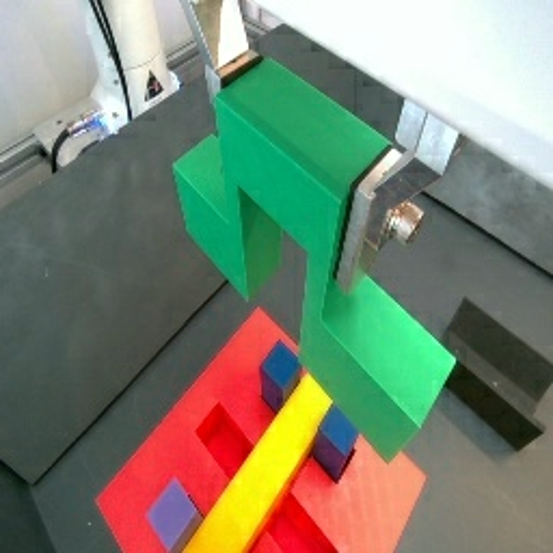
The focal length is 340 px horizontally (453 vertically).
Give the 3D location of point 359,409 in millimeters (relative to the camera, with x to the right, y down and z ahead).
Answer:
(46, 51, 174)

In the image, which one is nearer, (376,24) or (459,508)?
(376,24)

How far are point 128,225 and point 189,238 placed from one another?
0.080 metres

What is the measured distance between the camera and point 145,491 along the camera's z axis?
12.80 inches

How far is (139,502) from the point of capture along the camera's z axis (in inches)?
12.62

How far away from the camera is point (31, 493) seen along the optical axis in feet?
1.235

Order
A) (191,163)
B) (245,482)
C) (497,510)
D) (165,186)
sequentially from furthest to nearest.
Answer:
(165,186)
(497,510)
(245,482)
(191,163)

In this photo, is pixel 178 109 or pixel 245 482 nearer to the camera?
pixel 245 482

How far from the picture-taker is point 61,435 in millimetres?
389

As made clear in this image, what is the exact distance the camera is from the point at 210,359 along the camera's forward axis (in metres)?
0.452

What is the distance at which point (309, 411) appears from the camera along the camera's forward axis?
13.09 inches

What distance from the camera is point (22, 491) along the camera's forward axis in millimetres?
365

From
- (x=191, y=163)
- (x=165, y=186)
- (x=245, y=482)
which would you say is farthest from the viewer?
(x=165, y=186)

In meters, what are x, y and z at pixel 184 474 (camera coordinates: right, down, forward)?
(-0.084, 0.145, 0.333)

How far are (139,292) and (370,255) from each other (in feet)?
1.199

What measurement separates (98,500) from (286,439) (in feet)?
0.610

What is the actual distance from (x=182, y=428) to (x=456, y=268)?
435mm

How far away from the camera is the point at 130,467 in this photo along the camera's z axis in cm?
33.5

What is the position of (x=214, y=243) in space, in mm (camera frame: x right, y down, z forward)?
(-36, -17, 219)

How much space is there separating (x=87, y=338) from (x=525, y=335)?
0.576 meters

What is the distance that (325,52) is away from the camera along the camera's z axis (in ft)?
1.946

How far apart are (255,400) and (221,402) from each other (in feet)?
0.123
